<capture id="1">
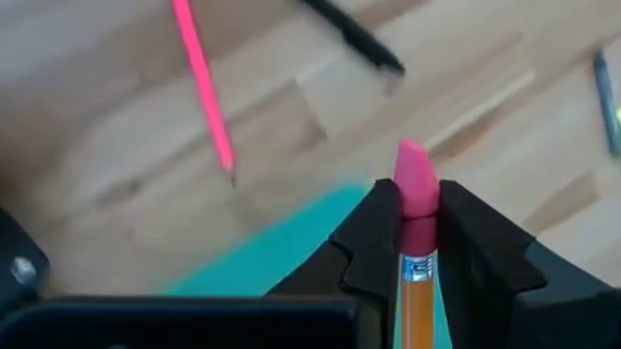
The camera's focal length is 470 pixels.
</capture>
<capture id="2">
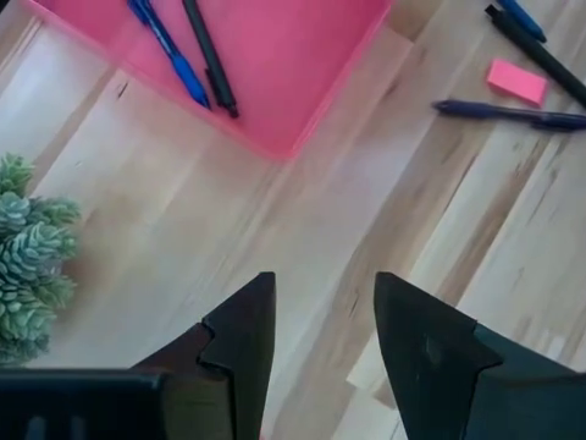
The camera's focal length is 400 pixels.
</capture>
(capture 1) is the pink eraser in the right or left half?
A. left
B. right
B. right
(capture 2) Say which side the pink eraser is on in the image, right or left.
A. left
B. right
B. right
